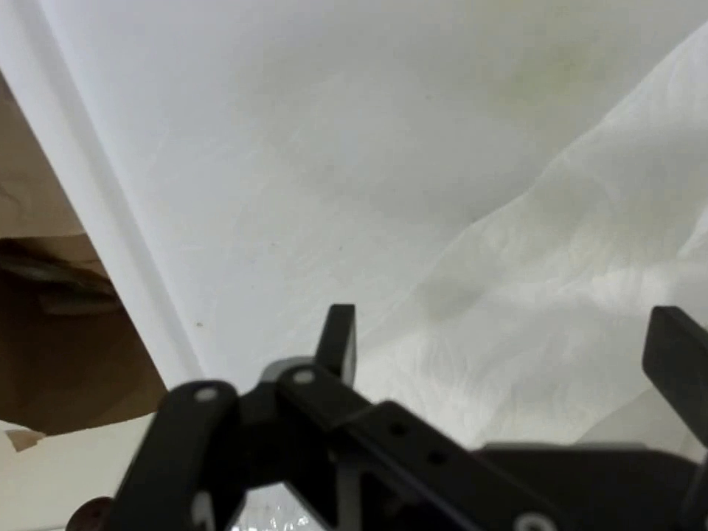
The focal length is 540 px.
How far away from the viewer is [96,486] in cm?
73.9

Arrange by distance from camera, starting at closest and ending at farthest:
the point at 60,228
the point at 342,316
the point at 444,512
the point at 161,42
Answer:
the point at 444,512 < the point at 342,316 < the point at 161,42 < the point at 60,228

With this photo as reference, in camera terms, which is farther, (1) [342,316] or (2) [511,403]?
(2) [511,403]

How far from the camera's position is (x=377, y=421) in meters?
0.092

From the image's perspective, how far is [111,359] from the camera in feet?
1.867

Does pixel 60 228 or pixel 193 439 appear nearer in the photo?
pixel 193 439

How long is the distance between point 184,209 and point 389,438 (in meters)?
0.146

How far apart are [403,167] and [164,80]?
82mm

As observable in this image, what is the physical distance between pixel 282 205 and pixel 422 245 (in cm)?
5.6

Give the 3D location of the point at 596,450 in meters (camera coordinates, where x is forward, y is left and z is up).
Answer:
(0.092, -0.043, -0.033)

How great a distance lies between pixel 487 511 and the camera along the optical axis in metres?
0.070

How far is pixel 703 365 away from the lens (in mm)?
124

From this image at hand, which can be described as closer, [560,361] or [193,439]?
[193,439]

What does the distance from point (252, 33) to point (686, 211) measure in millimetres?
169

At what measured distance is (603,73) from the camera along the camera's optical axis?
0.169 meters

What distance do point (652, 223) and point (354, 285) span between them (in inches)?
4.76

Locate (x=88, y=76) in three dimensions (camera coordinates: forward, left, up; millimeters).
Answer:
(179, 84, 60)

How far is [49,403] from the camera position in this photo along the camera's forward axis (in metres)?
0.504

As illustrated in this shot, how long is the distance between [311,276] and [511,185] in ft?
0.286

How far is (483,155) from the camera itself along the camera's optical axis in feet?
0.618

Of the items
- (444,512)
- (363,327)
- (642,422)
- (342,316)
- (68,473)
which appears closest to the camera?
(444,512)

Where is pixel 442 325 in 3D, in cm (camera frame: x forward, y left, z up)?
(23.6, -3.9, -2.7)

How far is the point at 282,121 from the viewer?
0.184 meters
